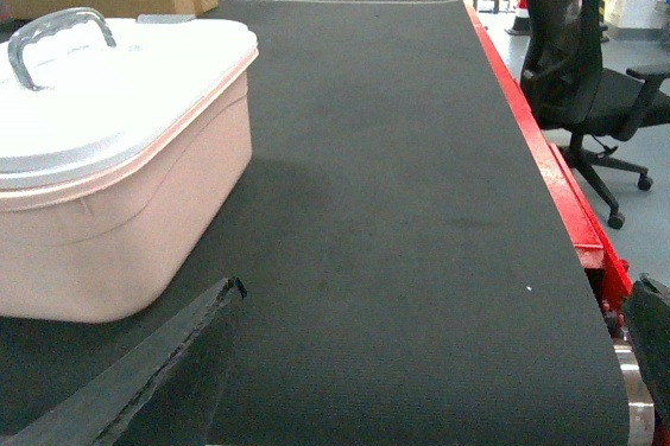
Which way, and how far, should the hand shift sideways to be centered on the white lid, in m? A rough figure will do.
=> left 0.21
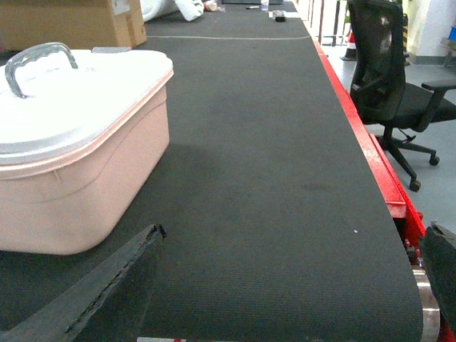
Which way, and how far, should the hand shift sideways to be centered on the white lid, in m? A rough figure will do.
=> left 0.21
